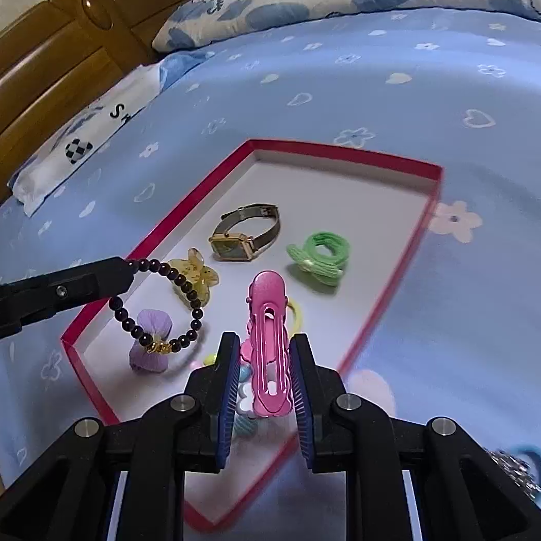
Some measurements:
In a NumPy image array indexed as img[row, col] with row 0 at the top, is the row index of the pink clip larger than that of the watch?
Yes
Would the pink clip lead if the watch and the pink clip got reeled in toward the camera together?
Yes
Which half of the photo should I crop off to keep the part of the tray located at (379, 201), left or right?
Left
